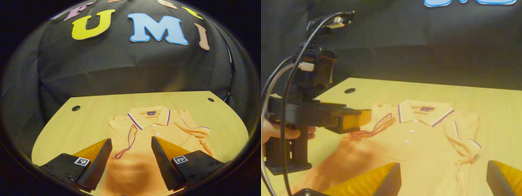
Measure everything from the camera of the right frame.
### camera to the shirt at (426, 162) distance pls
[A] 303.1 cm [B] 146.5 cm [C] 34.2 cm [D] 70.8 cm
[C]

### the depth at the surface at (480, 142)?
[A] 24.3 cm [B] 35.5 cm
[B]

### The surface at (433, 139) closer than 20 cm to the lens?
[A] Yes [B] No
[B]

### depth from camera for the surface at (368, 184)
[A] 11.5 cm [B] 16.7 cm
[A]

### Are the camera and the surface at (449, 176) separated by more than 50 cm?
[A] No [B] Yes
[A]

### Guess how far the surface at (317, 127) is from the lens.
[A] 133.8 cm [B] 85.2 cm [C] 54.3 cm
[C]

